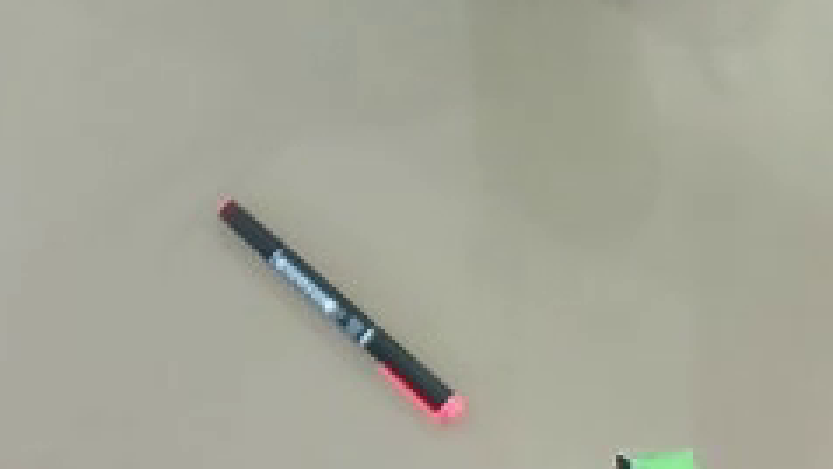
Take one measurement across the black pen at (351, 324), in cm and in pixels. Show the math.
True size ≈ 13.5 cm
Edge pixels: (222, 209), (458, 419)
Apparent size = √((458 − 222)² + (419 − 209)²) = 316 px
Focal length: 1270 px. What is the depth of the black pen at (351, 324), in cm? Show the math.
Distance from the camera = focal length × true size / apparent size = 1270 × 13.5 / 316 = 54.3 cm
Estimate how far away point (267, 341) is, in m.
0.535
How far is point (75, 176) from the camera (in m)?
0.568
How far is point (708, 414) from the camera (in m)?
0.510
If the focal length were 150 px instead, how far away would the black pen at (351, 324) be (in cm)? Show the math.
Distance from the camera = focal length × true size / apparent size = 150 × 13.5 / 316 = 6.4 cm
